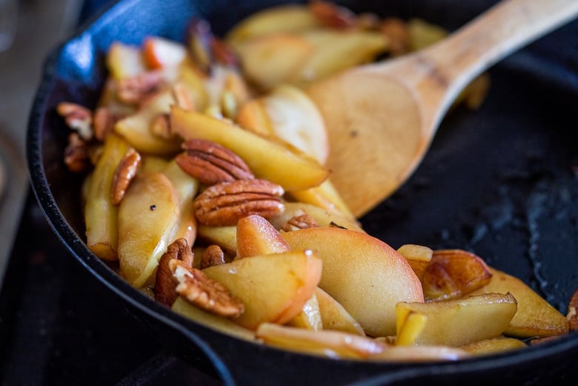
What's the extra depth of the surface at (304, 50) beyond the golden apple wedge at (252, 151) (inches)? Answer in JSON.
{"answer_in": 3.7}

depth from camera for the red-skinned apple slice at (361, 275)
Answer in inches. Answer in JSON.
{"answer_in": 12.8}

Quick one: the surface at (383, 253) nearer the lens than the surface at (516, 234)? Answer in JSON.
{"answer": true}

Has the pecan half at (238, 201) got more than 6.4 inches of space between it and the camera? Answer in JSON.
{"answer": true}

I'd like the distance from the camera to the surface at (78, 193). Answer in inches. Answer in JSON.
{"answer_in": 15.2}

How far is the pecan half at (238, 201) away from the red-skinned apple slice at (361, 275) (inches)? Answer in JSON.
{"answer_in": 2.2}

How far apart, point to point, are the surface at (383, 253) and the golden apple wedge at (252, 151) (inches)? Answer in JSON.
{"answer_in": 2.7}

